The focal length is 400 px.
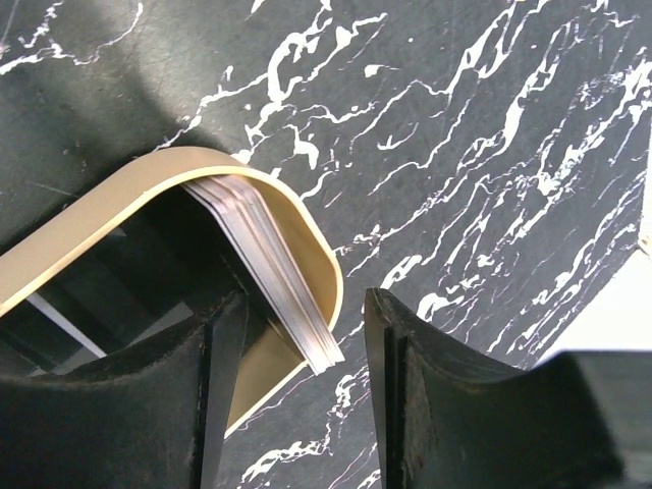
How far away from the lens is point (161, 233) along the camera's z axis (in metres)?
0.15

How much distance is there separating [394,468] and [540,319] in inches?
15.09

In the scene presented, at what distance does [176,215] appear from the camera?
6.06 inches

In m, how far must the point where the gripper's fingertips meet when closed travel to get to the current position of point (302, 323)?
0.01

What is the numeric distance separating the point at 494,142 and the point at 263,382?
7.92 inches

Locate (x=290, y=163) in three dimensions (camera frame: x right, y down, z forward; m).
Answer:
(-0.016, -0.038, 0.181)

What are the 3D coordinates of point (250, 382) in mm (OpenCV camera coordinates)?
(-34, 59, 175)

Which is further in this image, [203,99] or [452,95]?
[452,95]

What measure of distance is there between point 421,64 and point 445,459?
0.608ft

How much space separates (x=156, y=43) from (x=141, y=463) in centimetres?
12.9

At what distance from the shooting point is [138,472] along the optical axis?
6.2cm

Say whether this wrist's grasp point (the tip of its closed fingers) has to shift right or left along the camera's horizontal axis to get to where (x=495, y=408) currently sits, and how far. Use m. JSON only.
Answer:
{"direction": "right", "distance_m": 0.028}

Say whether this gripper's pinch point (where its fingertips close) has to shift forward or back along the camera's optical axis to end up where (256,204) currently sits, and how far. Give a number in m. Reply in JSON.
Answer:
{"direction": "back", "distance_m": 0.035}

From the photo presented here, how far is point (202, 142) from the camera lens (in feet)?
0.51

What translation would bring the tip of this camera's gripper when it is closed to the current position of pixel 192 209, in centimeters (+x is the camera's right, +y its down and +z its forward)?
(-4.4, -3.2, 0.6)

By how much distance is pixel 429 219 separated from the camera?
9.84 inches

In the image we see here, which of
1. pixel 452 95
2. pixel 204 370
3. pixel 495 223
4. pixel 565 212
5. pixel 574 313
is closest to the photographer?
pixel 204 370

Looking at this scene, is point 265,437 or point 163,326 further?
point 265,437

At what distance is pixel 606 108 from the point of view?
0.31m

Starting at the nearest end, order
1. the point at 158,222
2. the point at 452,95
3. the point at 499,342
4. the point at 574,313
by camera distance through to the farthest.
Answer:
the point at 158,222 < the point at 452,95 < the point at 499,342 < the point at 574,313

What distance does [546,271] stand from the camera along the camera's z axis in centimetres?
37.4

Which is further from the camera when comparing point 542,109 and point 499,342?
point 499,342

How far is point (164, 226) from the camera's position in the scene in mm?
153

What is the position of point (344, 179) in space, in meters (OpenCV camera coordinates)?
(0.009, -0.034, 0.201)

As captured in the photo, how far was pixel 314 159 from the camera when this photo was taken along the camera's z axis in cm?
18.6

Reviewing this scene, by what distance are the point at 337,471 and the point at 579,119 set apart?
0.33 meters

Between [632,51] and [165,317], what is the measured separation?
37.1 centimetres
